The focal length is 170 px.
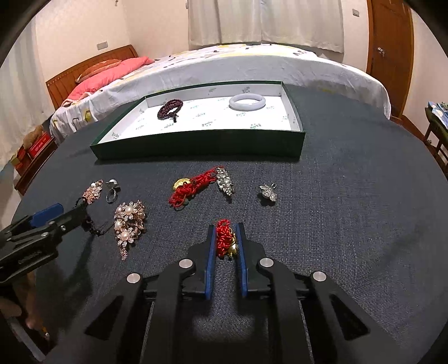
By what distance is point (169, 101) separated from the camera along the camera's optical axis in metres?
0.332

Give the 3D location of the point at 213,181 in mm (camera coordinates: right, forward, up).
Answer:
(-14, 175, 7)

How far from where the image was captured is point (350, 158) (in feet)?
0.578

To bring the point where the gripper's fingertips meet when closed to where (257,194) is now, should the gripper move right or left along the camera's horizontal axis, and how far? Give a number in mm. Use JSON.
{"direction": "right", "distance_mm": 28}

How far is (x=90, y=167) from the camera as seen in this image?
0.237 meters

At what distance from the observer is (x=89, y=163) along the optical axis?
24.8 cm

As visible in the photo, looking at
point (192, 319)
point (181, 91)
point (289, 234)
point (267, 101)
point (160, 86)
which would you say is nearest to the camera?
point (192, 319)

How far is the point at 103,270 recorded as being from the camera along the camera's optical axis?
4.72 inches

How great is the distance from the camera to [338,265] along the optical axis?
0.337ft

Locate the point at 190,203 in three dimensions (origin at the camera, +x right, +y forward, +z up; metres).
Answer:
(-0.033, 0.161, -0.015)

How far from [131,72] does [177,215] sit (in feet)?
5.135

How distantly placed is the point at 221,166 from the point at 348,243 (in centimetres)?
15.0

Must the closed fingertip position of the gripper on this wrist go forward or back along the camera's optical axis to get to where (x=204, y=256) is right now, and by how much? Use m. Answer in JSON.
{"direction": "back", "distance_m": 0.043}

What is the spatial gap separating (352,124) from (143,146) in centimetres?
34.4

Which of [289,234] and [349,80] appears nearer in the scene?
[289,234]

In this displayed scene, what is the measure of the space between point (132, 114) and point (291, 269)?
403 millimetres

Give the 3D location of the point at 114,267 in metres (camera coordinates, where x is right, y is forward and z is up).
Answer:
(-0.103, 0.122, -0.074)

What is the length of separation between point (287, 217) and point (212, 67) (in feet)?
1.754

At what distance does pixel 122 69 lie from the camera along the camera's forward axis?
3.256 feet

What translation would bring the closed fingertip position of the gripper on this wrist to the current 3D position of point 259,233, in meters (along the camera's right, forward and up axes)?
(0.026, 0.004, 0.000)

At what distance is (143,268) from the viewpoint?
0.400 feet

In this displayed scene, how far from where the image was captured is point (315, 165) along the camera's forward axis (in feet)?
0.575

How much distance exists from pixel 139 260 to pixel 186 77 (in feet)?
1.898

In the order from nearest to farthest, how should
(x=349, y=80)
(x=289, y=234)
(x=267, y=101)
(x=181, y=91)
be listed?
(x=289, y=234) → (x=267, y=101) → (x=181, y=91) → (x=349, y=80)

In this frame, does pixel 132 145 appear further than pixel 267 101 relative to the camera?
No

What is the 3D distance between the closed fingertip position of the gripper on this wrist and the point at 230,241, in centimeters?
0.6
